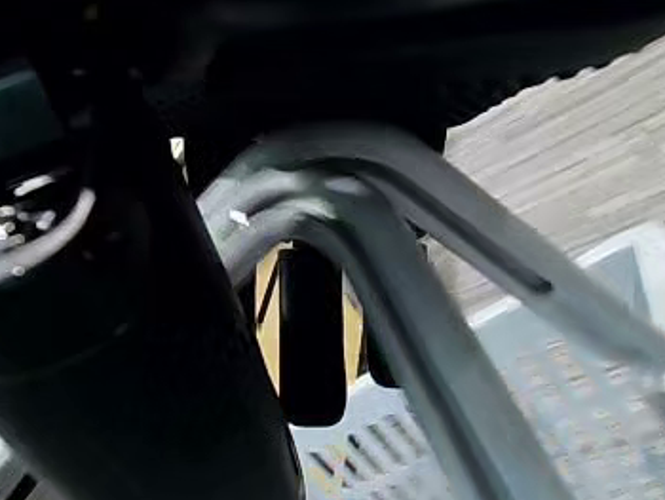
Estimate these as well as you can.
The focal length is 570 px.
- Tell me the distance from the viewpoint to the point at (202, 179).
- Around 0.083 metres.
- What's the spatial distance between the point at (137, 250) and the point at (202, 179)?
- My estimate is 0.032 metres.
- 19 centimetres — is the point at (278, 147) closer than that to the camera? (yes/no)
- Yes
